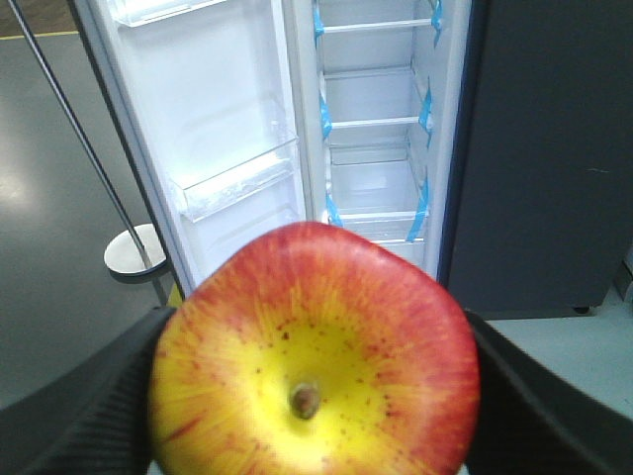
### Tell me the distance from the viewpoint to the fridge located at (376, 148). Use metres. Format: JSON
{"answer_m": 1.74}

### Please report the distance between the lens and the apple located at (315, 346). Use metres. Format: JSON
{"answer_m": 0.09}

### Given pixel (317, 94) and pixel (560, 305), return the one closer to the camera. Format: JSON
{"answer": "pixel (317, 94)"}

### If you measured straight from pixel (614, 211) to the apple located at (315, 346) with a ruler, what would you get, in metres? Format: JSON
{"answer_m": 1.40}

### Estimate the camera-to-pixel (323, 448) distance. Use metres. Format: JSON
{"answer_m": 0.09}

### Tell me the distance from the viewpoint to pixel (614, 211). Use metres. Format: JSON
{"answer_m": 1.26}

